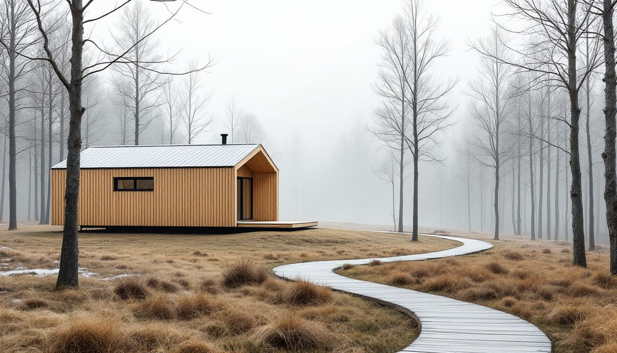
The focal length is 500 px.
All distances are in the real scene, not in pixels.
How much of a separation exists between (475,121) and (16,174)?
152ft

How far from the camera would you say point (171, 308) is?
5848mm

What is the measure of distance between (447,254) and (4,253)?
1065 centimetres

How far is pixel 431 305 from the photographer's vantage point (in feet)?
20.5

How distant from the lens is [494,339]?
4.57 metres

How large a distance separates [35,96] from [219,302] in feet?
83.6

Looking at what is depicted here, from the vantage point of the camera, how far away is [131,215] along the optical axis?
18.8 m

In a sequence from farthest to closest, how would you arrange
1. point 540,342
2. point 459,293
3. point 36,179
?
point 36,179 → point 459,293 → point 540,342

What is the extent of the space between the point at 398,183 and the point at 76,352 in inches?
2523

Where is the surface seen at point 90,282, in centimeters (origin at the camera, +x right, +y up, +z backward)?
(-343, -166, -784)

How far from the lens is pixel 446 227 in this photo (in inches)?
2438

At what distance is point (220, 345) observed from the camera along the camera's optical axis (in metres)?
4.63

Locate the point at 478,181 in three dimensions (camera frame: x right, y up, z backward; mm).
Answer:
(17464, -544, -51375)

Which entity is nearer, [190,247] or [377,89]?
[190,247]

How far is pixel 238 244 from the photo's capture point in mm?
15570

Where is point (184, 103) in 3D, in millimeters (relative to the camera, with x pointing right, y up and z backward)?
(-8011, 4712, -32312)

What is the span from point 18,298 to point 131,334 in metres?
2.99

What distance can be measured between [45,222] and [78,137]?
24509mm

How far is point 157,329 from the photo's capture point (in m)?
4.70

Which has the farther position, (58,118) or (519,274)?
(58,118)

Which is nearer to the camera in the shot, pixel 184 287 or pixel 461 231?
pixel 184 287

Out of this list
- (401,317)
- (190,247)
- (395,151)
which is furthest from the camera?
(395,151)

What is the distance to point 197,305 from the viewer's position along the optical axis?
592 cm
